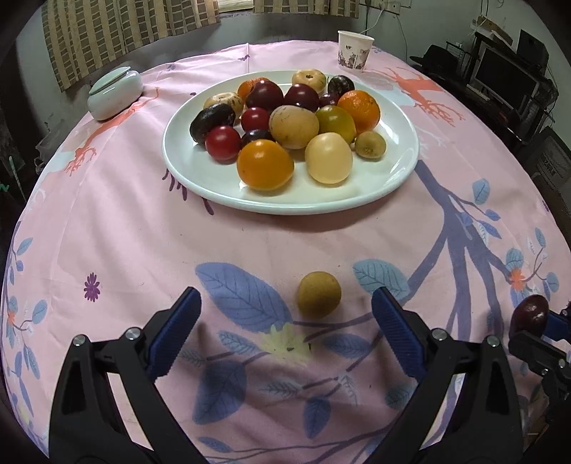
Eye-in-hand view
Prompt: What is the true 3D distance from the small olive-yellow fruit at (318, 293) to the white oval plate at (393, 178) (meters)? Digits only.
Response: 0.097

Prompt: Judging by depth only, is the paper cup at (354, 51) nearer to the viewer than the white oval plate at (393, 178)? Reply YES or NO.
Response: NO

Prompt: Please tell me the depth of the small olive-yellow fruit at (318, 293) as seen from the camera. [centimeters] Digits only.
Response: 11.4

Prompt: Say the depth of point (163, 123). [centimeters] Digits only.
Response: 24.9

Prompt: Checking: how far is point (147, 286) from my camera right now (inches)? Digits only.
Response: 5.2

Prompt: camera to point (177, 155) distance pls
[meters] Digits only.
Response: 0.172

